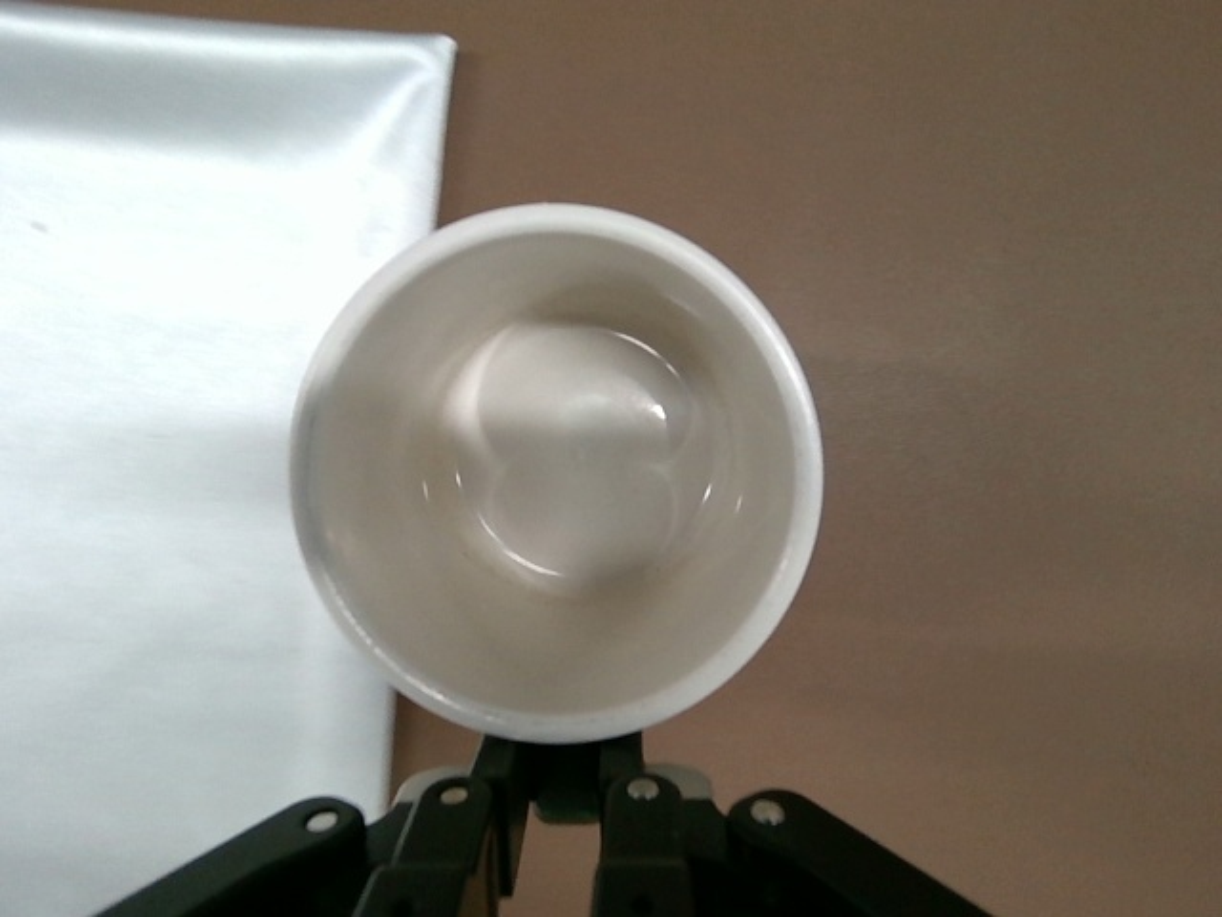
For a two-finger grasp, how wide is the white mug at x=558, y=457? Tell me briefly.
About 100 mm across.
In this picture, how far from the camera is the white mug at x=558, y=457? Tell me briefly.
About 208 mm.
